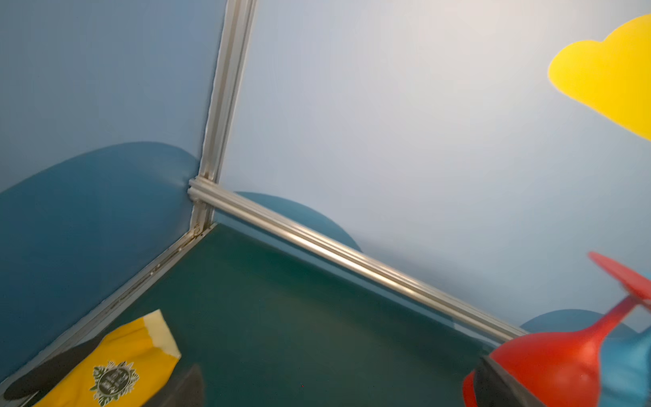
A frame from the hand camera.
How far does pixel [430, 344] lie from the point of view of this shot (inches)? A rough figure will do.

It's roughly 21 inches from the lens.

Could you estimate how far pixel [532, 341] is from the camera (inches)? A rough figure will do.

Close to 9 inches.

Is the gap between the camera and pixel [169, 279] smaller than 40 inches? (Y/N)

Y

What's nearer the camera in this picture, pixel [139, 106] or pixel [510, 133]?

The closer one is pixel [139, 106].

How much distance separates the camera from pixel [253, 211] (inches)? A rough figure will do.

21 inches, roughly.

How far is pixel [529, 307] from where the picture was taken (inches)? A rough figure will do.

Depth: 22 inches.

